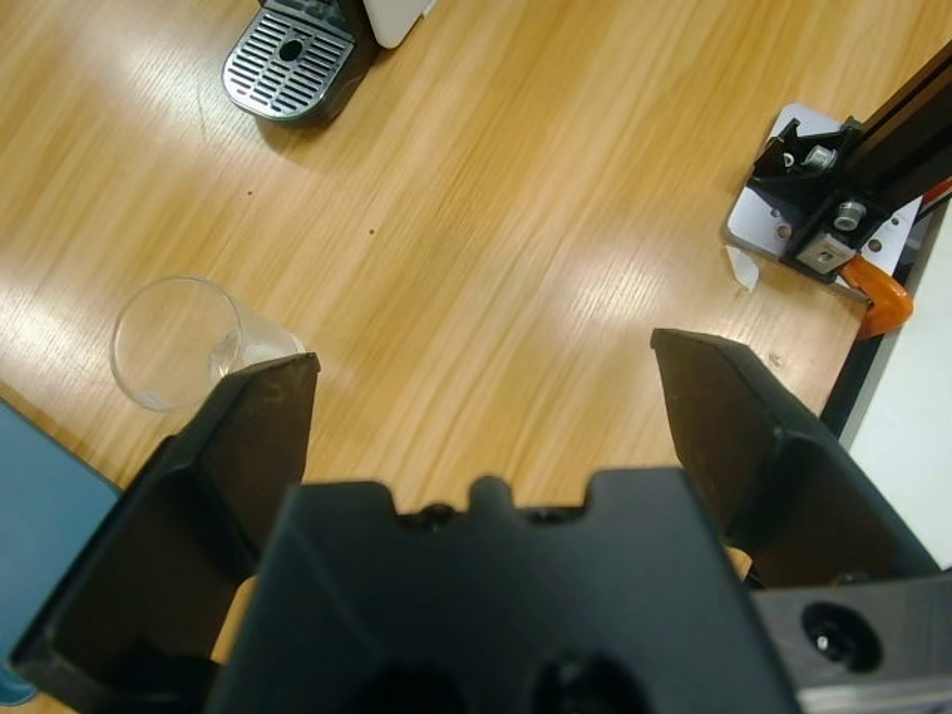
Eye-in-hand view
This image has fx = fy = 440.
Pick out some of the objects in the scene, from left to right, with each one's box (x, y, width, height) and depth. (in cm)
- blue plastic container: [0, 400, 119, 307]; 30.3 cm
- coffee machine: [223, 0, 213, 123]; 30.9 cm
- black metal bracket: [747, 43, 205, 240]; 26.0 cm
- orange clamp: [840, 254, 73, 85]; 27.5 cm

